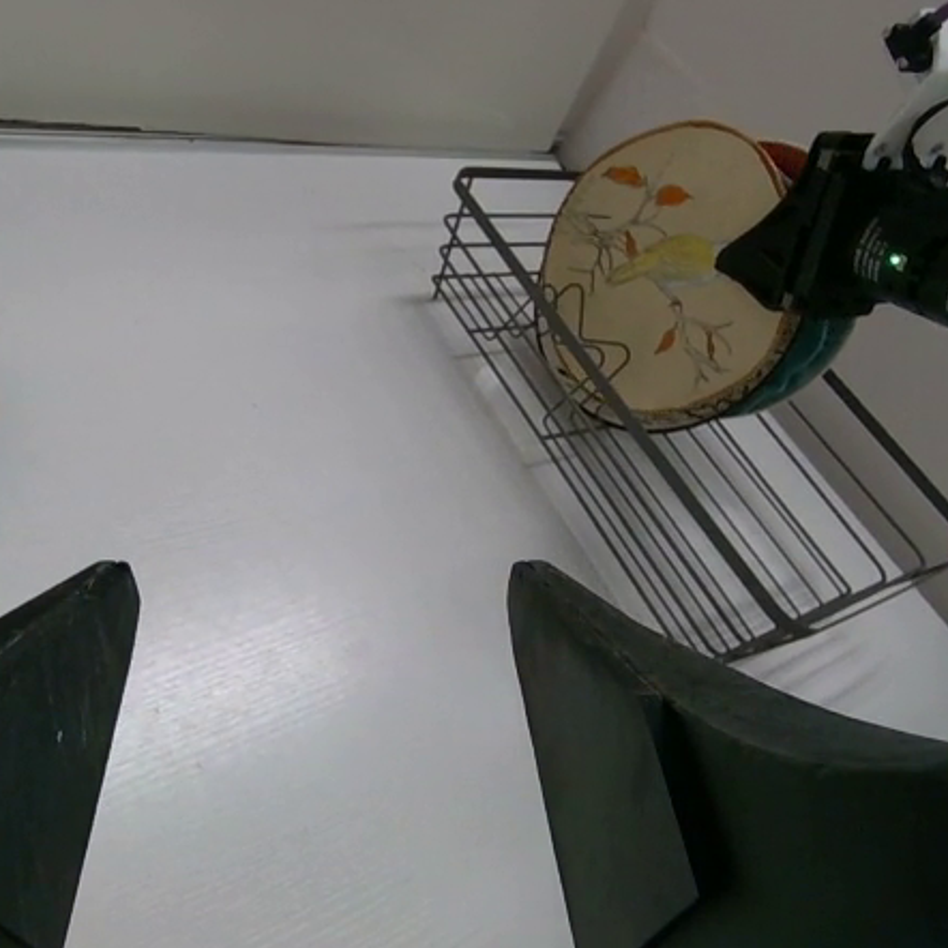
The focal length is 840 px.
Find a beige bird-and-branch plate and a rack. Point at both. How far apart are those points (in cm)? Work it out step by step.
Beige bird-and-branch plate: at (685, 344), depth ≈ 56.9 cm
Rack: at (863, 530), depth ≈ 75.2 cm
Difference in the image plane ≈ 27.3 cm
Depth difference = 75.2 − 56.9 = 18.3 cm
Total distance = √(difference in the image plane² + depth difference²) = √(27.3² + 18.3²) = 32.9 cm
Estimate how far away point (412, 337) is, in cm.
66.5
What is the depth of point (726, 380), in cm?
55.0
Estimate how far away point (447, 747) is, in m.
0.467
